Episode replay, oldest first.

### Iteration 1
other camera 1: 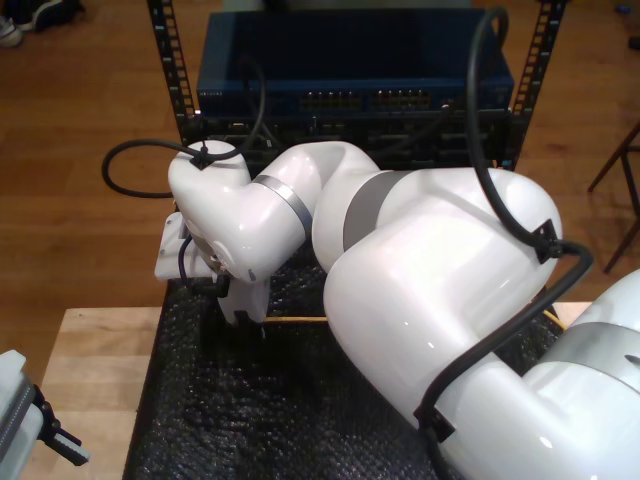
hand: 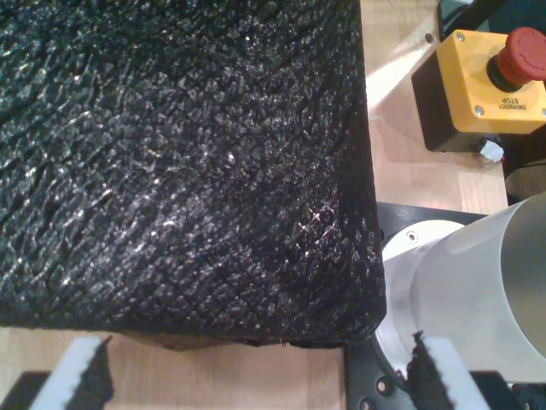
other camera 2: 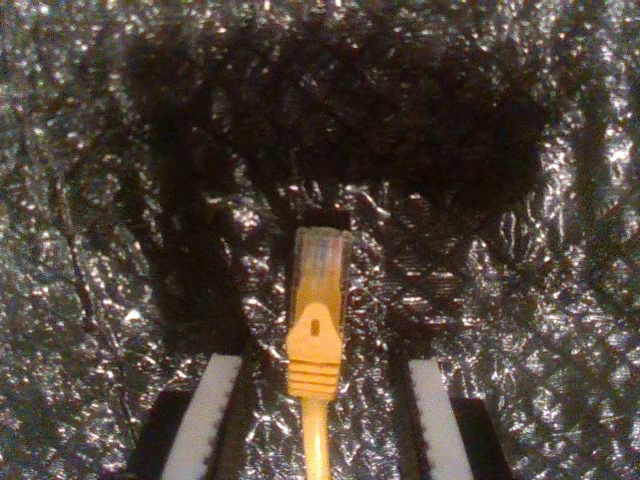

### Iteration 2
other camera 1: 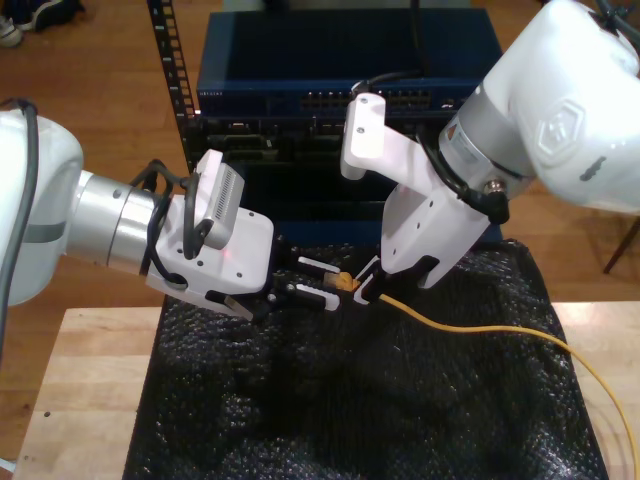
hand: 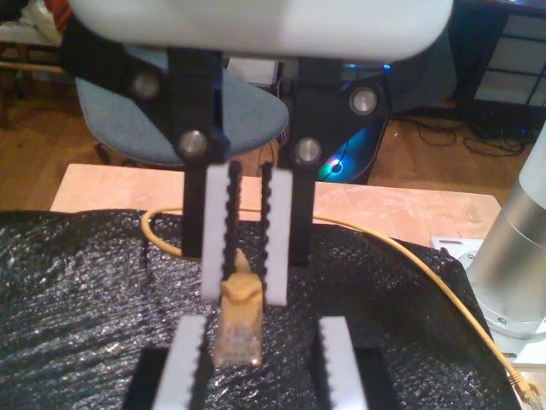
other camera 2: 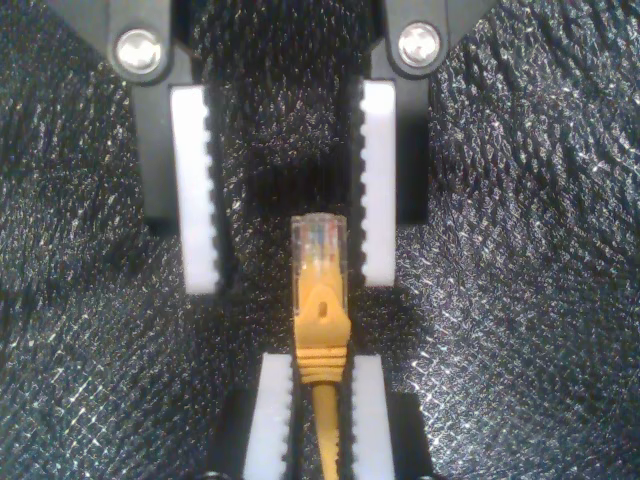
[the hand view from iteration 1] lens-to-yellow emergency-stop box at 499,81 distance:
14.0 in
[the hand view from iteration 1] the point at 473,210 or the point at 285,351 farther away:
The point at 473,210
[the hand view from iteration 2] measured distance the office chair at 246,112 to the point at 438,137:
65.4 in
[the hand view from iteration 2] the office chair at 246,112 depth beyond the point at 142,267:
39.9 in
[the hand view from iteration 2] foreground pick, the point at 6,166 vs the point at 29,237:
The point at 29,237
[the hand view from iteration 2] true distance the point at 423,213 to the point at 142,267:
16.9 in
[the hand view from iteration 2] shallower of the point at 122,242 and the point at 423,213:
The point at 122,242
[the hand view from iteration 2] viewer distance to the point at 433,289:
19.6 in
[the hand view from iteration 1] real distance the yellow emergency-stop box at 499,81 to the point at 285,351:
9.0 in
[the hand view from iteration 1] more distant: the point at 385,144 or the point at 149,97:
The point at 385,144
